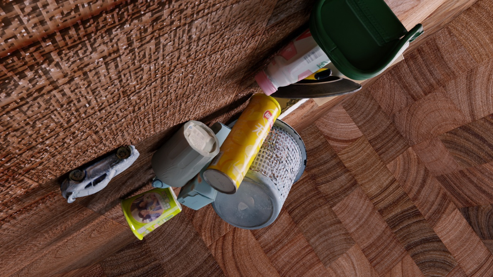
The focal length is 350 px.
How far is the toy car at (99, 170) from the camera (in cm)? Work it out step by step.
Opposite edges: (61, 193), (139, 154)
Physical span across the line of sight ≈ 12.8 cm
Span in pixels = sqrt((139 - 61)^2 + (193 - 154)^2) = 87 px
Depth = focal length * physical span / span in pixels = 350 * 12.8 / 87 = 51.5 cm
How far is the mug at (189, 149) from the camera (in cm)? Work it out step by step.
Opposite edges: (153, 186), (211, 129)
Physical span across the line of sight ≈ 15.2 cm
Span in pixels = sqrt((211 - 153)^2 + (186 - 129)^2) = 81 px
Depth = focal length * physical span / span in pixels = 350 * 15.2 / 81 = 65.7 cm
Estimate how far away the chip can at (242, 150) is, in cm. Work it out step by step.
Opposite edges: (273, 97), (215, 189)
Physical span across the line of sight ≈ 21.3 cm
Span in pixels = sqrt((273 - 215)^2 + (189 - 97)^2) = 109 px
Depth = focal length * physical span / span in pixels = 350 * 21.3 / 109 = 68.4 cm
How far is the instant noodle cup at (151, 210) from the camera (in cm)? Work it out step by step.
Opposite edges: (126, 221), (176, 197)
Physical span across the line of sight ≈ 13.8 cm
Span in pixels = sqrt((176 - 126)^2 + (221 - 197)^2) = 55 px
Depth = focal length * physical span / span in pixels = 350 * 13.8 / 55 = 87.8 cm
